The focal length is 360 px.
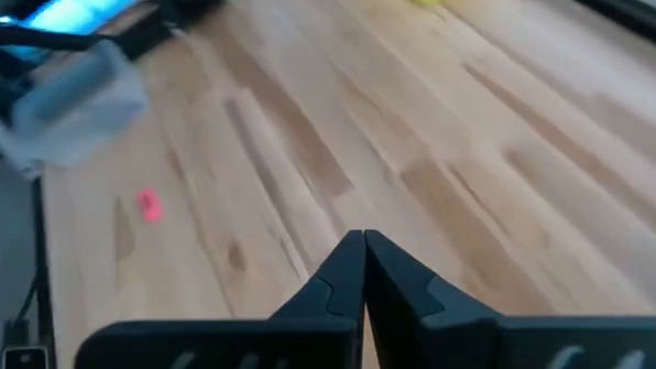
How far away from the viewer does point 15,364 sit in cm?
39.7

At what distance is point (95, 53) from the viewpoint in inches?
22.34

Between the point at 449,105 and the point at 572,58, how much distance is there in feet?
0.432

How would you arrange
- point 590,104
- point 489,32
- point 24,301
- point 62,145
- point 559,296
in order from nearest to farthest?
point 559,296
point 590,104
point 489,32
point 24,301
point 62,145

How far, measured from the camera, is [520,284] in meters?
0.296

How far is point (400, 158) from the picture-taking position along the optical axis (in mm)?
384

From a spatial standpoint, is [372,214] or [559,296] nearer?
[559,296]

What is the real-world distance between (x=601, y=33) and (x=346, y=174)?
30.6cm

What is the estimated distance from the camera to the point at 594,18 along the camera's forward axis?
1.234ft

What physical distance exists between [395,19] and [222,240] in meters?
0.359

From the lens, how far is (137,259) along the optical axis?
1.456ft

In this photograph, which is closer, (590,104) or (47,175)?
(590,104)

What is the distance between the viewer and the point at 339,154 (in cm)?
41.1

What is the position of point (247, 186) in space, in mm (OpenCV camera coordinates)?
(-98, 3, 436)

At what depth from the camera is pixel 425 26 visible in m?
0.449

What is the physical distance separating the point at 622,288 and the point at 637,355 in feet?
1.036

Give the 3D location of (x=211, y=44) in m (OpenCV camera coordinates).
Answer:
(-0.189, -0.227, 0.580)

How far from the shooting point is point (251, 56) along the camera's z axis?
535 mm

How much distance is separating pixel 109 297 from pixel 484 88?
1.638 feet

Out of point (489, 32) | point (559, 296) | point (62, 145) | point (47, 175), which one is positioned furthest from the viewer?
point (47, 175)

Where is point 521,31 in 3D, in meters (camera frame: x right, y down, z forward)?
(0.220, -0.174, 0.400)

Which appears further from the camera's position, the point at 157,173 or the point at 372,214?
the point at 157,173

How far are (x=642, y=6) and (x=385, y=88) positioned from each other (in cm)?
26.5
